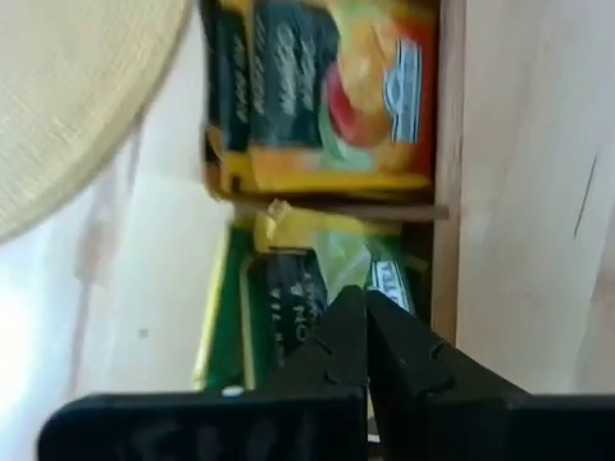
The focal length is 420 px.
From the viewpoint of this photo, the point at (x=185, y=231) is 21 cm away.
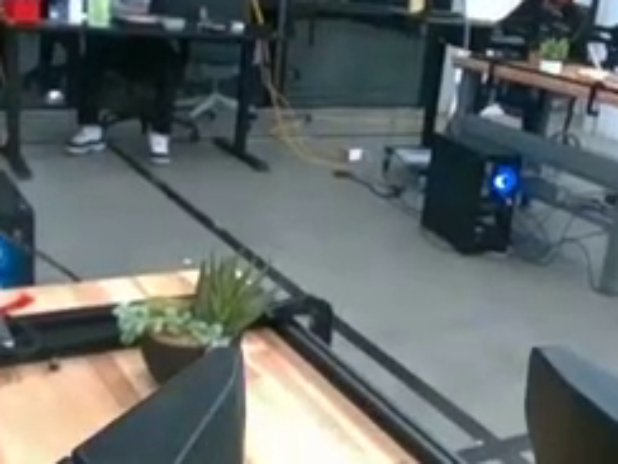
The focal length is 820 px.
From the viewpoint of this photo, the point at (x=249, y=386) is 81 cm away.
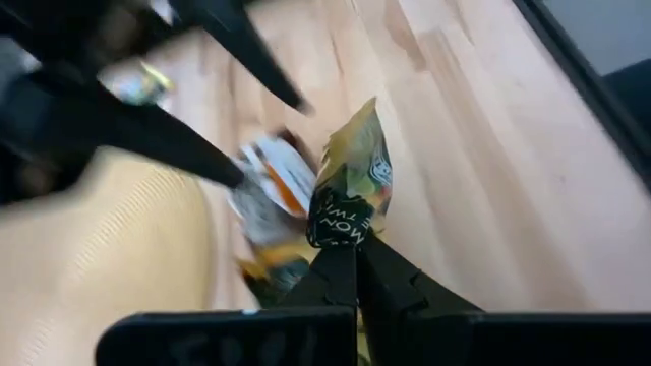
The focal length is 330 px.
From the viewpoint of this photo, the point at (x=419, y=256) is 25 cm away.
